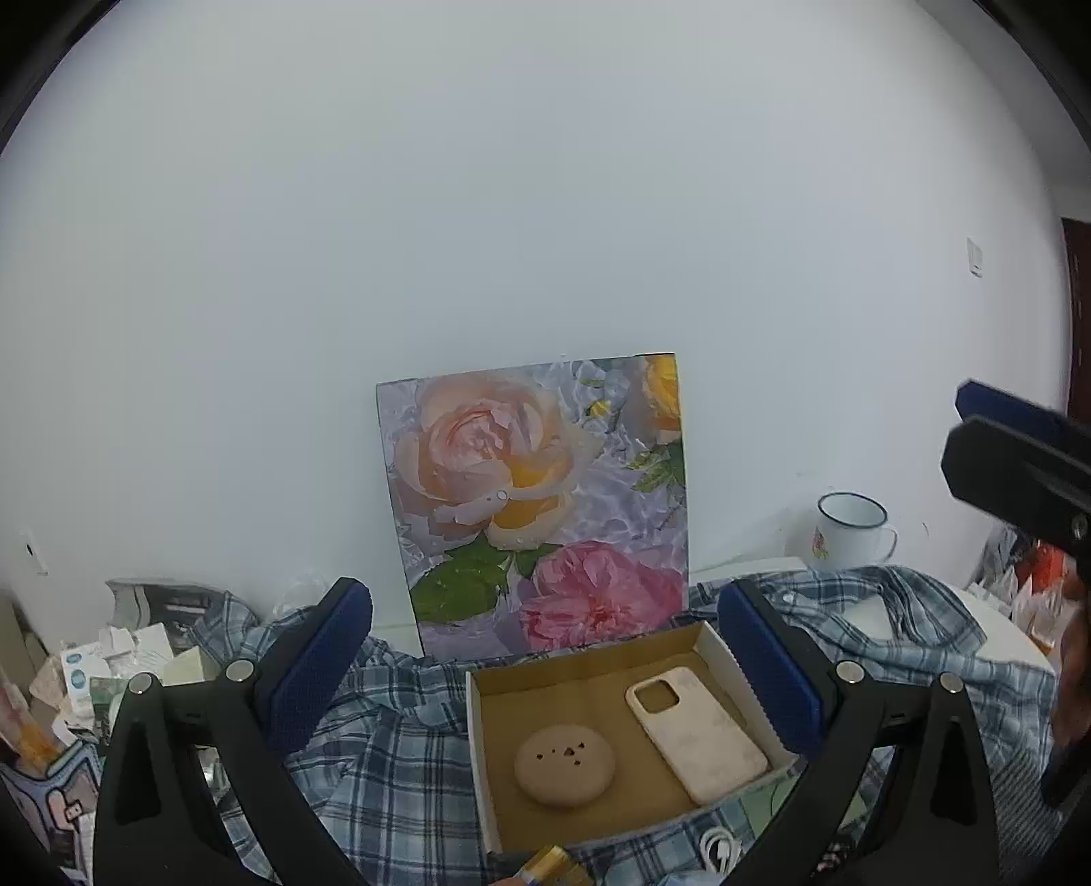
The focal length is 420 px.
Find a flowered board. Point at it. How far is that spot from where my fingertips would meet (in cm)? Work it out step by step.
Where the fingertips would meet: pixel (543, 568), depth ~ 13.1 cm
Flowered board: pixel (539, 484), depth ~ 40.6 cm
Forward = object depth - fingertip depth = 40.6 - 13.1 = 27.5 cm
Right of the fingertips ~ -0.4 cm
Down from the fingertips ~ -1.1 cm
Total distance = sqrt(forward**2 + right**2 + down**2) = sqrt(27.5**2 + (-0.4)**2 + (-1.1)**2) = 27.5 cm
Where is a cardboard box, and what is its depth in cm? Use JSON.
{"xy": [513, 703], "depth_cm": 35.2}
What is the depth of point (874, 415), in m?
0.523
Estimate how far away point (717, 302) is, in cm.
43.5
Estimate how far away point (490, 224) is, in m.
0.375
